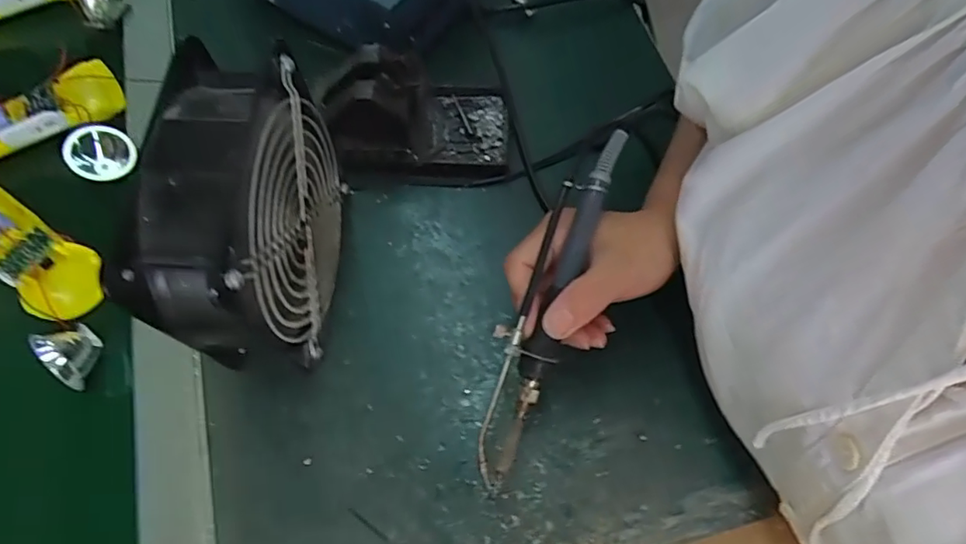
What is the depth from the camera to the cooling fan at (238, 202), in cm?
31.6
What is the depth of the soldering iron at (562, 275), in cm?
30.9
